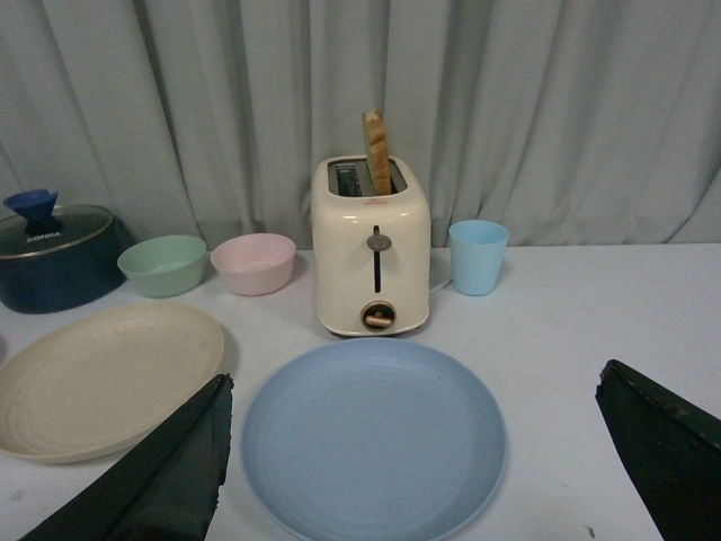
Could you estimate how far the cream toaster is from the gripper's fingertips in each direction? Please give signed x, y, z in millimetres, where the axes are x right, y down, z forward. (3, -61, 342)
